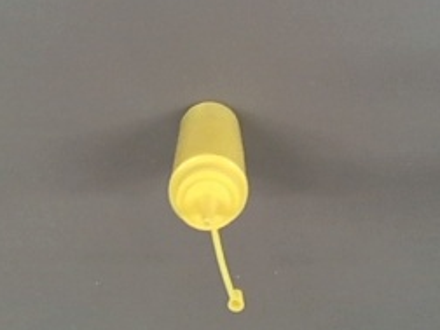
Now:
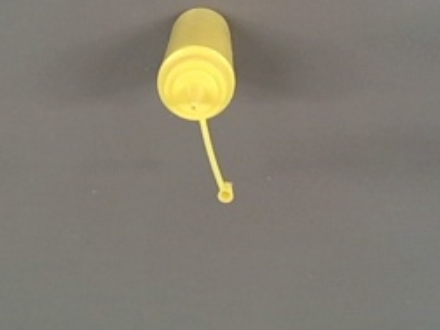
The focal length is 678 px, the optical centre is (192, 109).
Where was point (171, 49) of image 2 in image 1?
[183, 154]
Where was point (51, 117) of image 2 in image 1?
[56, 207]
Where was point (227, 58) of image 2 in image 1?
[239, 163]
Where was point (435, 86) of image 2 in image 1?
out of view
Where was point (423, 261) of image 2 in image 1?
out of view
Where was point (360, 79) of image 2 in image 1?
[370, 174]
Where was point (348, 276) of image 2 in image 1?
out of view
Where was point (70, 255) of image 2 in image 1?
out of view
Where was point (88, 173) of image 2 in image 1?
[91, 264]
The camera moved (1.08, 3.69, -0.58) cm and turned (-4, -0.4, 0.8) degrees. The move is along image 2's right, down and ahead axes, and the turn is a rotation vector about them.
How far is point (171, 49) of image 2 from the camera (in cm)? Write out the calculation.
Match in image 1: (183, 154)
Lens distortion: small
Corrected for the turn = (183, 154) rotated by (4, 0.4, -0.8) degrees = (188, 107)
Disparity in y = 107 − 49 = 58 px
Pixels from centre = 107 − 109 = -2 px
Depth = (focal length × move down − pixels from centre × move ahead) / disparity = (678 × 3.69 − (-2) × (-0.58)) / 58 = (2501.82 − 1.16) / 58 = 2500.66 / 58 = 43.1 cm
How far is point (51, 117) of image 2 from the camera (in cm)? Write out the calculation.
Match in image 1: (56, 207)
Lens distortion: small
Corrected for the turn = (56, 207) rotated by (4, 0.4, -0.8) degrees = (63, 161)
Disparity in y = 161 − 117 = 44 px
Pixels from centre = 161 − 109 = 52 px
Depth = (focal length × move down − pixels from centre × move ahead) / disparity = (678 × 3.69 − 52 × (-0.58)) / 44 = (2501.82 − (-30.16)) / 44 = 2531.98 / 44 = 57.5 cm
